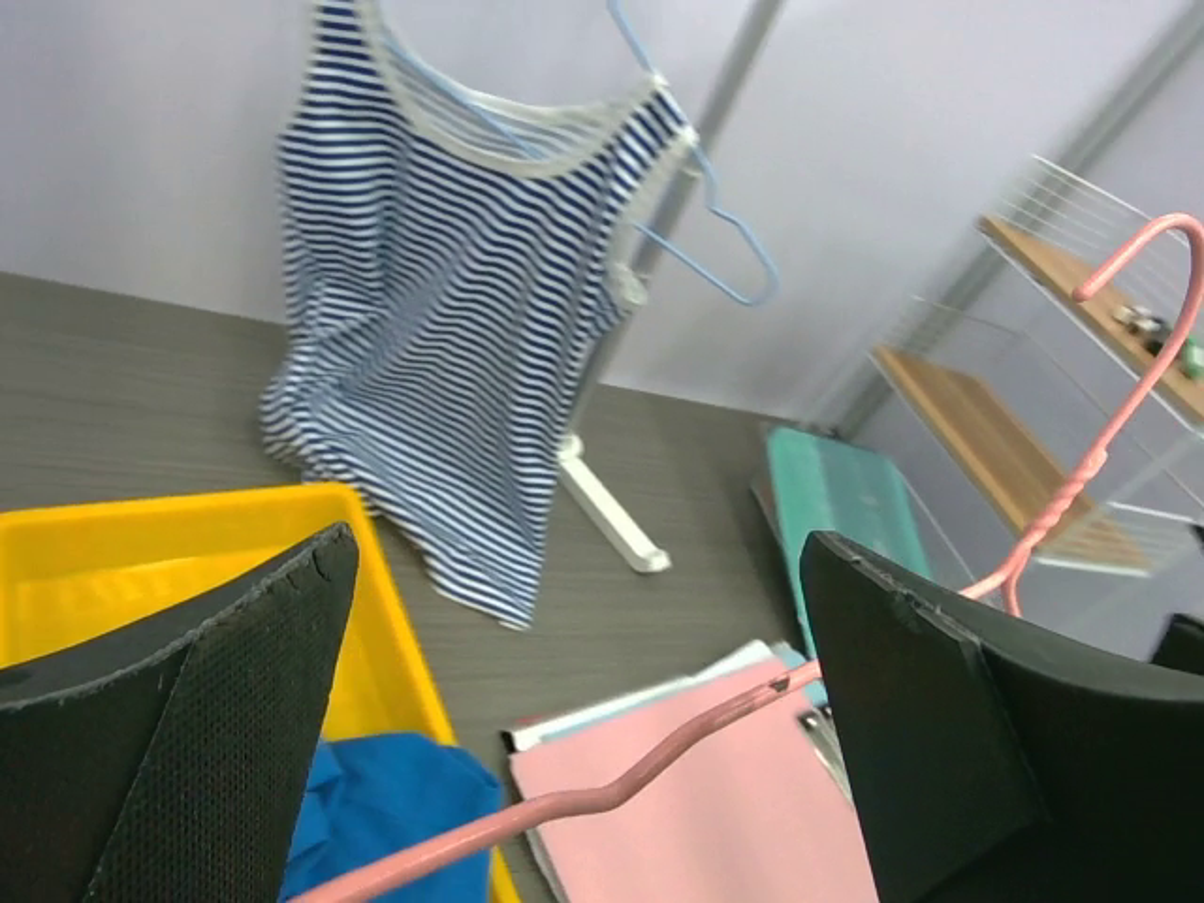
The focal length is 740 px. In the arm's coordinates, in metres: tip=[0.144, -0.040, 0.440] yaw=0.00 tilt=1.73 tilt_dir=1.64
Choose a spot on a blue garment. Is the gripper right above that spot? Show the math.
Blue garment: at (386, 791)
Spot straight below the gripper: below the image
Error right in the image ≈ 0.017 m
Error up in the image ≈ 0.109 m
Image right, in the arm's axes = (cos(yaw), sin(yaw)) = (cos(0.00), sin(0.00)) = (1.000, 0.000)
Image up, in the arm's axes = (-sin(yaw), cos(yaw)) = (0.000, 1.000)
Move = error right × image right + error up × image up = 0.017 × (1.000, 0.000) + 0.109 × (0.000, 1.000) = (0.017, 0.109) m
New position = tip + move = (0.144, -0.040) + (0.017, 0.109) = (0.161, 0.069) m
Distance to move = √(0.017² + 0.109²) = 0.110 m
Lined up (within 0.02 m)? 0.110 ≥ 0.02, so no
